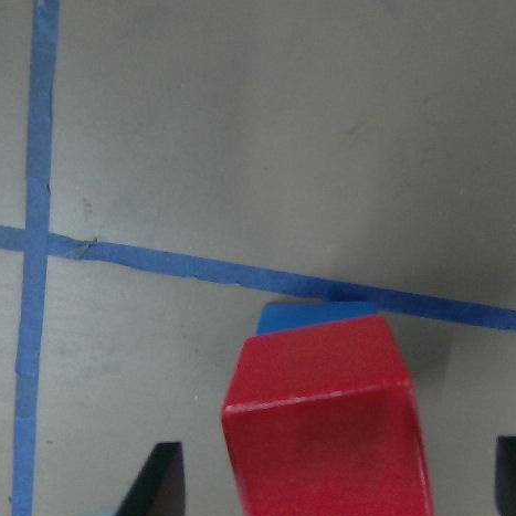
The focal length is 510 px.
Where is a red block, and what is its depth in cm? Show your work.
Location: (322, 419)
Edge pixels: (227, 449), (417, 420)
Span in the image = √((417 − 227)² + (449 − 420)²) = 192 px
True span ≈ 4.8 cm
Depth = focal length × true span ÷ span in the image = 510 × 4.8 ÷ 192 = 12.8 cm
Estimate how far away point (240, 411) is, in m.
0.128
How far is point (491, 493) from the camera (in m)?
0.242
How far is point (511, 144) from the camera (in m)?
0.206
